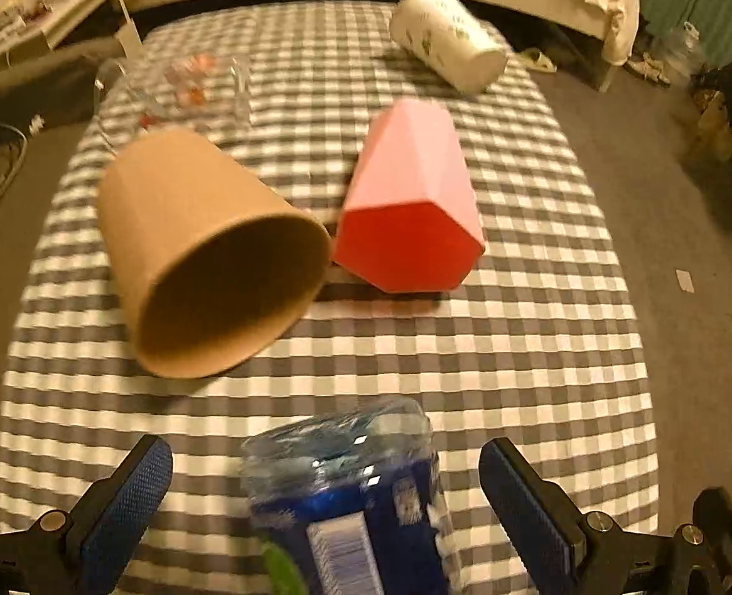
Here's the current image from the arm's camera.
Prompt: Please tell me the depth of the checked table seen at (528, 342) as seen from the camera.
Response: Estimated at 19.3 centimeters.

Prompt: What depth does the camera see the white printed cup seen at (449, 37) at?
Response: 23.9 centimeters.

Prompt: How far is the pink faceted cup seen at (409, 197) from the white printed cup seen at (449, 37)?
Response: 19.2 centimeters

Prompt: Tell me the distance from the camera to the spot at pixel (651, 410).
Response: 18.2 centimeters or so.

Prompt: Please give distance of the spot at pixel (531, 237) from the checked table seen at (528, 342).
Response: approx 6.8 centimeters

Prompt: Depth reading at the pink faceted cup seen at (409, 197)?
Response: Depth: 14.4 centimeters.

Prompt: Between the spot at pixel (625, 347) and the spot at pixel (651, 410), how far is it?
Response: About 4.4 centimeters apart.

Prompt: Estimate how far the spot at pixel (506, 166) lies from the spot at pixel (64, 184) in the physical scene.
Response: roughly 31.9 centimeters

